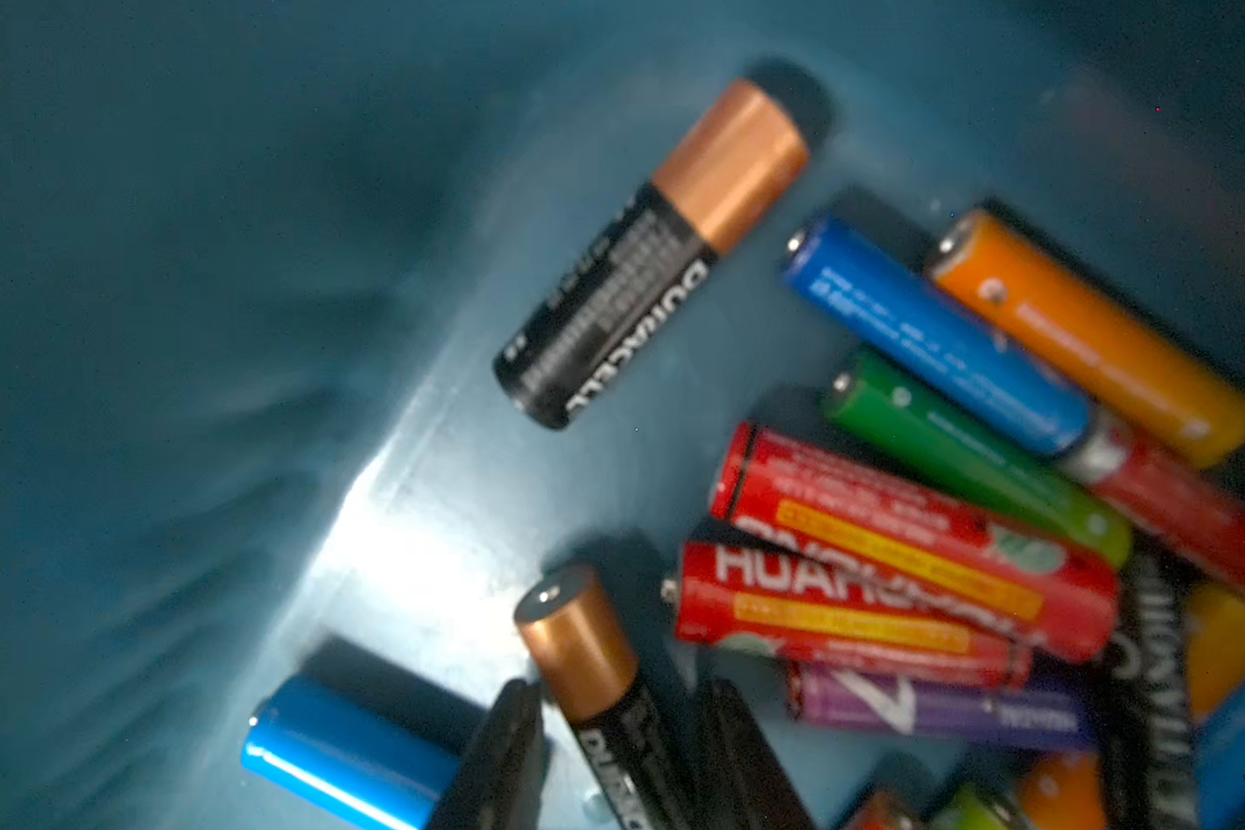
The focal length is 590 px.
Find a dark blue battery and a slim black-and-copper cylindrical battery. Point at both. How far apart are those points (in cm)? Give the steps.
Dark blue battery: at (840, 271), depth ≈ 7.3 cm
Slim black-and-copper cylindrical battery: at (564, 615), depth ≈ 8.4 cm
Offset across the image ≈ 5.6 cm
Depth offset = 8.4 - 7.3 = 1.1 cm
Distance = √(offset across the image² + depth offset²) = √(5.6² + 1.1²) = 5.7 cm
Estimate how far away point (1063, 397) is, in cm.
7.4
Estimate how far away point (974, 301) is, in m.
0.07
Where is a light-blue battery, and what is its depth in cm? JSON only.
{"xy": [317, 746], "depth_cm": 9.8}
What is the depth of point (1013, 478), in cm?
7.7
